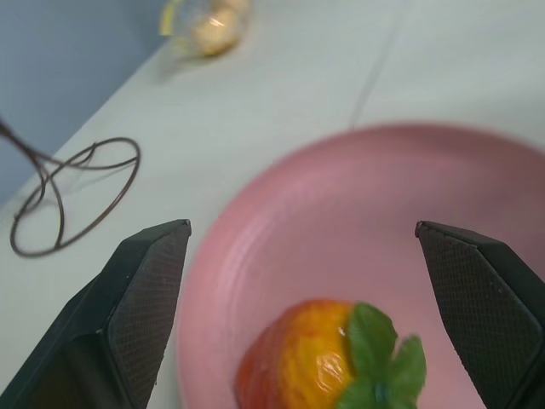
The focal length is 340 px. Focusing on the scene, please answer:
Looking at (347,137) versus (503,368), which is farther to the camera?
(347,137)

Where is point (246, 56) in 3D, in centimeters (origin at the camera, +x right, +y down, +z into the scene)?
(-3.3, -18.0, 40.7)

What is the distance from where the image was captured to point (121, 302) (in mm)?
62

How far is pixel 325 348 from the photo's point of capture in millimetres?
121

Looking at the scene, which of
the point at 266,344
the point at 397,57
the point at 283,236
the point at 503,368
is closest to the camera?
the point at 503,368

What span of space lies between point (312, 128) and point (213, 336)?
17.3 cm

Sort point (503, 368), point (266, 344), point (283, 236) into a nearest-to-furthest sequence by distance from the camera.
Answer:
point (503, 368) → point (266, 344) → point (283, 236)

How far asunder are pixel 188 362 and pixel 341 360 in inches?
3.40

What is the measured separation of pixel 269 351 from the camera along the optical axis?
5.55 inches

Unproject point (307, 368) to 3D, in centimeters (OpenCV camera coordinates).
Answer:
(1.2, 5.8, 11.9)

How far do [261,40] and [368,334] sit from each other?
0.397 m

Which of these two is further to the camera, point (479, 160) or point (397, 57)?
point (397, 57)

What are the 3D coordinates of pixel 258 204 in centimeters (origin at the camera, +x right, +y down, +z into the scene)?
(-1.0, 0.0, 22.3)

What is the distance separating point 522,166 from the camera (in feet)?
0.529

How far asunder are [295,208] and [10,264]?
289mm

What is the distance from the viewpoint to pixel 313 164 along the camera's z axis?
22.7 centimetres

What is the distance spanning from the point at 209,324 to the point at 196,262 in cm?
4.1

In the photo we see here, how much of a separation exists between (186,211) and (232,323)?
4.38 inches

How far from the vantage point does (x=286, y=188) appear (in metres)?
0.225

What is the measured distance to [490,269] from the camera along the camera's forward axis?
0.226 ft

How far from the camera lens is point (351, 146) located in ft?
0.726

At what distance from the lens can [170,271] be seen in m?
0.086

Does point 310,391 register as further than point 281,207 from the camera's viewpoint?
No
